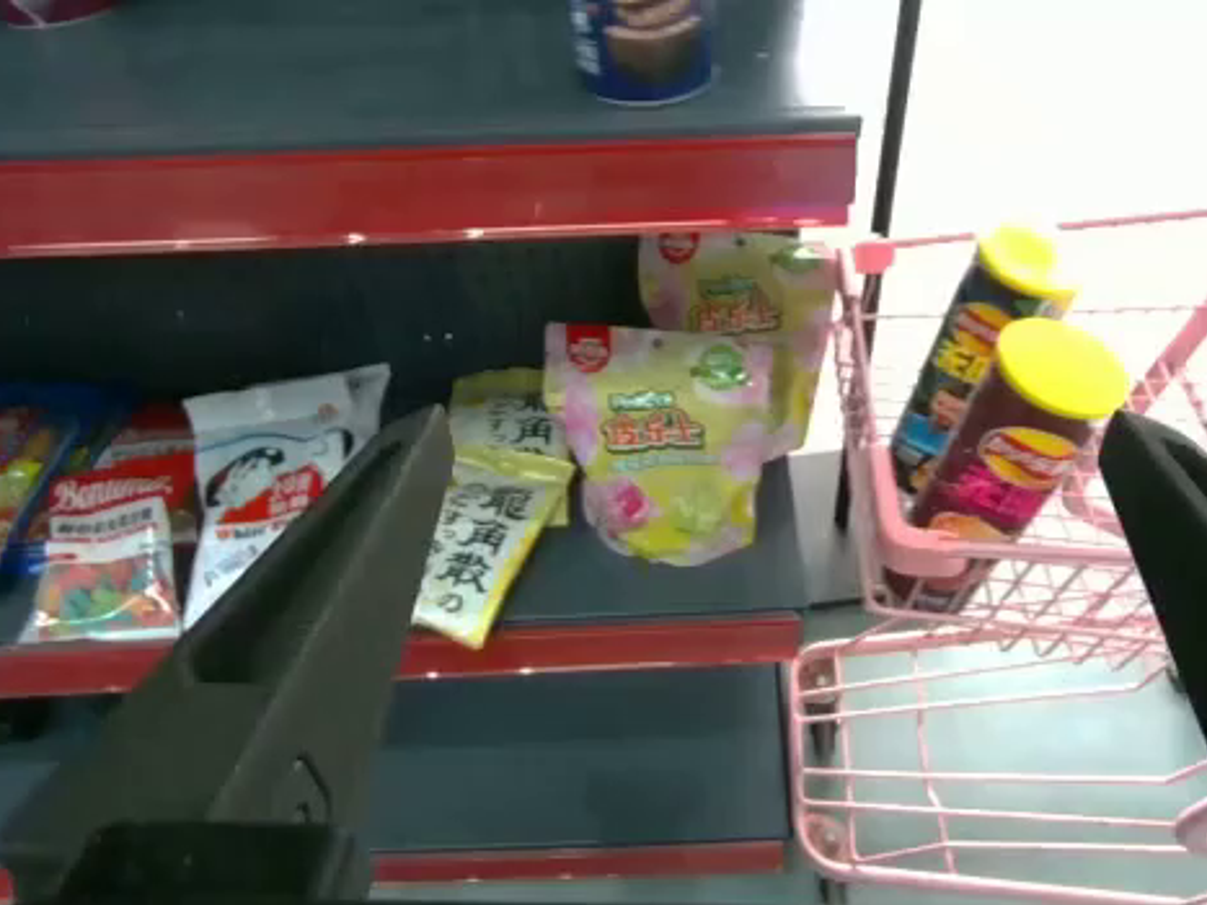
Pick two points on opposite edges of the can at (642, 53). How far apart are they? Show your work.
Actual size ≈ 6.2 cm
Opposite edges: (575, 53), (712, 53)
Size in the image = 712 - 575 = 137 px
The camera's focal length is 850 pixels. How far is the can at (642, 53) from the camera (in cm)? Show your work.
Depth = focal length * actual size / size in the image = 850 * 6.2 / 137 = 38.5 cm
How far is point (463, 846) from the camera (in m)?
0.963
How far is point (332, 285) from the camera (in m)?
0.782
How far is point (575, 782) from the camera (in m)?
1.001
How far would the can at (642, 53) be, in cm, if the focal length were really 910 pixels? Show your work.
Depth = focal length * actual size / size in the image = 910 * 6.2 / 137 = 41.2 cm
